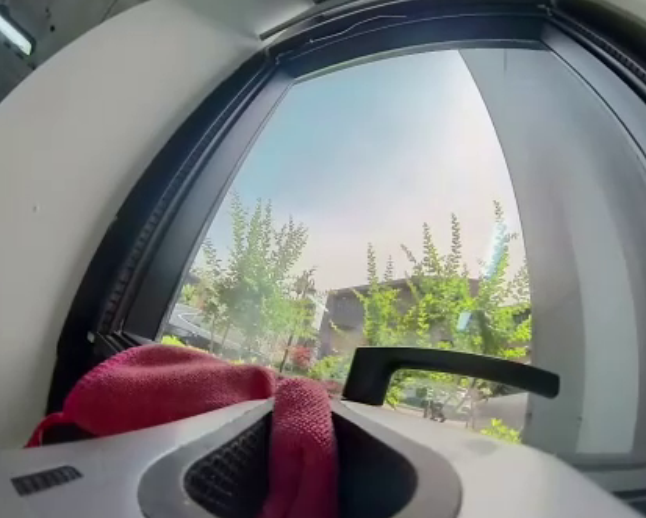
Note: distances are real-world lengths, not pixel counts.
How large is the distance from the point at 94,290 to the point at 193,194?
212mm

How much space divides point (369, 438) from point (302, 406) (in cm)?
2.9

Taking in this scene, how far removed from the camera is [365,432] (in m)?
0.07

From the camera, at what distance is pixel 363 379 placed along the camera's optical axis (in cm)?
13.5

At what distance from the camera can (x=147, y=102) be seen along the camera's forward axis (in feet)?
1.01

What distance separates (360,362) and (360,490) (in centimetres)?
8.3

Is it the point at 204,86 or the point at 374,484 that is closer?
the point at 374,484

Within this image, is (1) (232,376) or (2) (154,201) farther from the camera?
(2) (154,201)

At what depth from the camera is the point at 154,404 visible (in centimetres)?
8.8

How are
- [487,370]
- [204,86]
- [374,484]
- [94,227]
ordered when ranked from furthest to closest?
[204,86] → [94,227] → [487,370] → [374,484]

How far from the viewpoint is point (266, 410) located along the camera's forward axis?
0.08 meters

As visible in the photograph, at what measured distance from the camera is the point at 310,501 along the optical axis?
59mm

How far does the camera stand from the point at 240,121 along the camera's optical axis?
0.45 metres

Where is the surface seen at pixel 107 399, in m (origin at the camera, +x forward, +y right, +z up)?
(0.079, -0.110, -0.069)

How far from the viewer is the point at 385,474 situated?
5.5 centimetres

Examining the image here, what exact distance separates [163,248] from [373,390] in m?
0.34

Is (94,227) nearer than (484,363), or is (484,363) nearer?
(484,363)

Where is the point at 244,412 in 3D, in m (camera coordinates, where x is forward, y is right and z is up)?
(0.081, -0.031, -0.062)

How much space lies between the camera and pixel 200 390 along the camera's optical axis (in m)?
0.10

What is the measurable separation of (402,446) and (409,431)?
12 mm

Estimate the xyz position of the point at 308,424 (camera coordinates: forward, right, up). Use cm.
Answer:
(7.3, -0.4, -6.0)

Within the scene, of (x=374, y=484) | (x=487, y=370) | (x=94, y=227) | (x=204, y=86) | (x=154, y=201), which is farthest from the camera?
(x=204, y=86)

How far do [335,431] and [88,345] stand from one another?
0.35m
